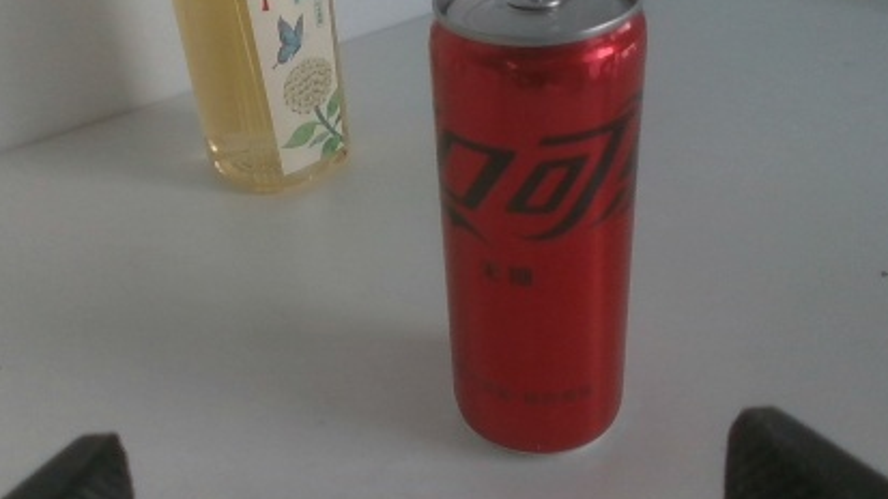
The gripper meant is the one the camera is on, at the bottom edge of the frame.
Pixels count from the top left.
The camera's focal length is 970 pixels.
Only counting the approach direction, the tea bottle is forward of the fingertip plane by 322 mm.
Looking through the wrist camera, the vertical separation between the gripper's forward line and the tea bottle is 7 mm up.
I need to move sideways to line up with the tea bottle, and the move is 65 mm to the left.
